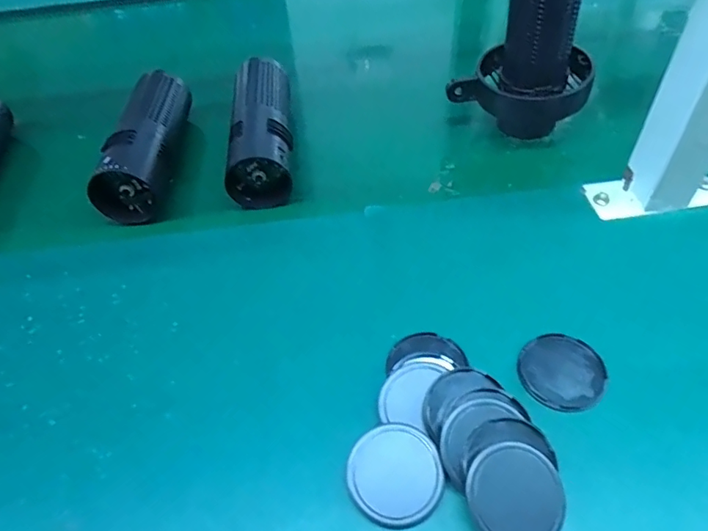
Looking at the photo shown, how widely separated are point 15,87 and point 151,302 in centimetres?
41.4

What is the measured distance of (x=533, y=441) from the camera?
27.6cm

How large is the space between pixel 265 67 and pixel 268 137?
10.2 centimetres

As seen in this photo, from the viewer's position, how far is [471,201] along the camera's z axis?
0.434m

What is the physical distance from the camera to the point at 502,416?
0.283 meters

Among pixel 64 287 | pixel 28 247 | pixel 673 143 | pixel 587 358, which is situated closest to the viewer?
pixel 587 358

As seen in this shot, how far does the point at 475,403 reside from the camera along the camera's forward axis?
0.942 feet

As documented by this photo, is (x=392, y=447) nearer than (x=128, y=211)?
Yes

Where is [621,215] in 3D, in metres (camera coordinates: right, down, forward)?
(0.206, -0.038, 0.398)

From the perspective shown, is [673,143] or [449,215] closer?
[673,143]

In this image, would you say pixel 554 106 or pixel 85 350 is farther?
pixel 554 106

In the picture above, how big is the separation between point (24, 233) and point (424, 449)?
0.393m

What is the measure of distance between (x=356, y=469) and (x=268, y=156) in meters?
0.260

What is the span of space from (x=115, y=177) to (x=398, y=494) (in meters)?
0.322

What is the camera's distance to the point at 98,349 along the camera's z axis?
13.91 inches

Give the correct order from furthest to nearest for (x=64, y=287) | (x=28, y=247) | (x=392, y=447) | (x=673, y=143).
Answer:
(x=28, y=247) > (x=64, y=287) > (x=673, y=143) > (x=392, y=447)

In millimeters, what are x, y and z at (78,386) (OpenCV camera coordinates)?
(-178, 79, 334)

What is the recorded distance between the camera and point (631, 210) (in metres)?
0.398

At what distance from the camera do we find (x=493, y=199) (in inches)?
17.05

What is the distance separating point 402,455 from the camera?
282mm

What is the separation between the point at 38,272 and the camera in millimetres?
410

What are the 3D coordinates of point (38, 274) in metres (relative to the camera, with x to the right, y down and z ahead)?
(-0.249, 0.007, 0.408)

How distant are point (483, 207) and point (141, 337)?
0.924ft
